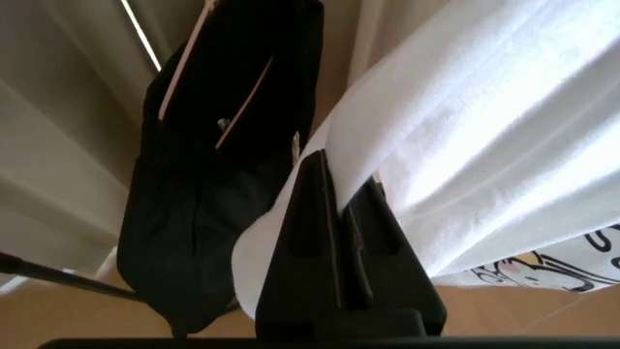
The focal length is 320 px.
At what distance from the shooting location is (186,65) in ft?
0.882

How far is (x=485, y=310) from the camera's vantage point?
1140mm

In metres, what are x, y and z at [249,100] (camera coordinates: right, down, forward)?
(-0.067, -0.087, 0.369)

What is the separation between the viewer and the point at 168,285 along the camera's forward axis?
0.344 meters

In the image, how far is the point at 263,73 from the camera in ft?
1.235

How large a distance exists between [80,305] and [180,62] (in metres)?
1.334

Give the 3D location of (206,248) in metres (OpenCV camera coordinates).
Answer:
(-0.109, 0.081, 0.342)

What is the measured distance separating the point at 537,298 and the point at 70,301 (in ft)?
5.785

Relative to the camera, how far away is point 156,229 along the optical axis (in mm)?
296

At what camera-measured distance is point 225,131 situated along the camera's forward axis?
35.1 cm

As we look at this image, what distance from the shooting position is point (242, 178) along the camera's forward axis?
347mm

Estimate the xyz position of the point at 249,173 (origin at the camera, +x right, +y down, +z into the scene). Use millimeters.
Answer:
(-65, -2, 356)

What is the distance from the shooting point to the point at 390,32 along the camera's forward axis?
0.691 meters

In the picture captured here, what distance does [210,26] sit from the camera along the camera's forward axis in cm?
28.1

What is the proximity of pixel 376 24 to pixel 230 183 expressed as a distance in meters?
0.529

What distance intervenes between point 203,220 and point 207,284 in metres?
0.094
